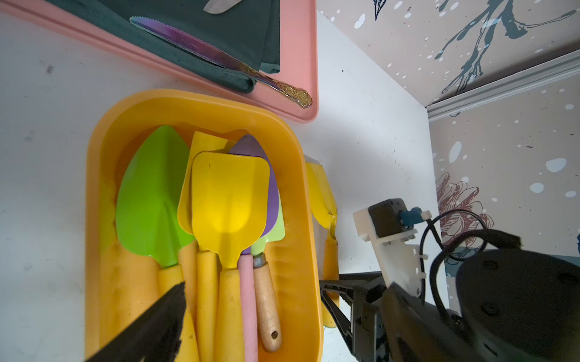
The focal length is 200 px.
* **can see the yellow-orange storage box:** yep
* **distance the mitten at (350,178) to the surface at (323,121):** not in view
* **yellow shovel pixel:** (320,193)
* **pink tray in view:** yep
